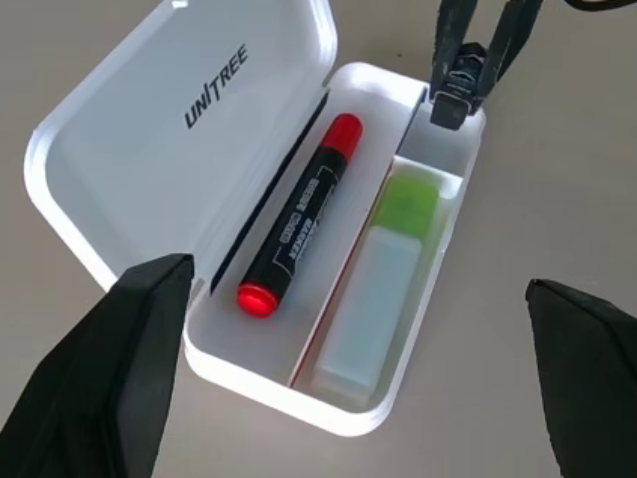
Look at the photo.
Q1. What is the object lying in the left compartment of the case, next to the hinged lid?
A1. It is a black marker with red ends.

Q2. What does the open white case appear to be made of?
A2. The case appears to be made of plastic.

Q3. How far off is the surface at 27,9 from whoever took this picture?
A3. 0.374 metres

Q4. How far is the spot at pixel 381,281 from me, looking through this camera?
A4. 0.259 metres

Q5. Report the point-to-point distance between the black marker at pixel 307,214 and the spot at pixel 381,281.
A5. 0.044 metres

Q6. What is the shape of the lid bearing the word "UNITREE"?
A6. A rectangle with rounded corners

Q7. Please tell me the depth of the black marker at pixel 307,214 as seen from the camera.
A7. 0.267 metres

